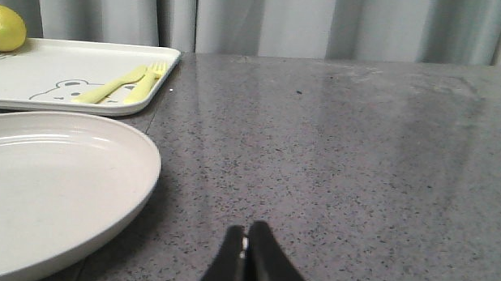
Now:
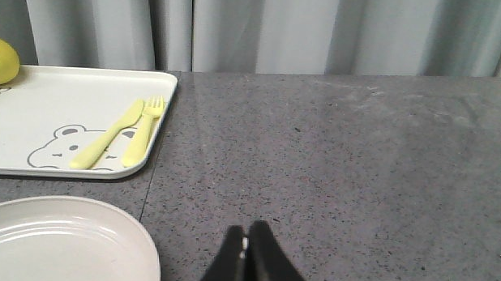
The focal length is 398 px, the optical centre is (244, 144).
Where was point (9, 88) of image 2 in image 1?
[14, 55]
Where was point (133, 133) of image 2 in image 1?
[134, 87]
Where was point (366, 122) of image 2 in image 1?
[366, 90]
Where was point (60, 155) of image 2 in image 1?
[61, 98]
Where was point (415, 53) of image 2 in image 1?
[413, 40]
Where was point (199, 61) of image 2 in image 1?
[202, 44]
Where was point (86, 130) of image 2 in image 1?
[88, 84]
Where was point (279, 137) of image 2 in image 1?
[280, 96]
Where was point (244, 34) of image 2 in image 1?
[246, 18]
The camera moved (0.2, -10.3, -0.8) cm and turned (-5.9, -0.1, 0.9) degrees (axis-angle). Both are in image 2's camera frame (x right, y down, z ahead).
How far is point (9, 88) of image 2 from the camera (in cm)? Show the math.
Match in image 1: (14, 55)
Lens distortion: small
With the camera's turn undone = (14, 55) rotated by (5.9, 0.1, -0.9) degrees = (7, 15)
Parallax in y = 15 - 88 = -73 px
Pixels from centre = 15 - 144 = -129 px
Depth = (focal length · move down - pixels from centre · move ahead) / parallax = (398 · (-10.3) - (-129) · (-0.8)) / (-73) = (-4099.4 - 103.2) / (-73) = -4202.6 / (-73) = 57.6 cm
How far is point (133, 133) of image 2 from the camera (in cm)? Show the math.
Match in image 1: (134, 87)
Lens distortion: small
With the camera's turn undone = (134, 87) rotated by (5.9, 0.1, -0.9) degrees = (131, 46)
Parallax in y = 46 - 133 = -87 px
Pixels from centre = 46 - 144 = -98 px
Depth = (focal length · move down - pixels from centre · move ahead) / parallax = (398 · (-10.3) - (-98) · (-0.8)) / (-87) = (-4099.4 - 78.4) / (-87) = -4177.8 / (-87) = 48.0 cm
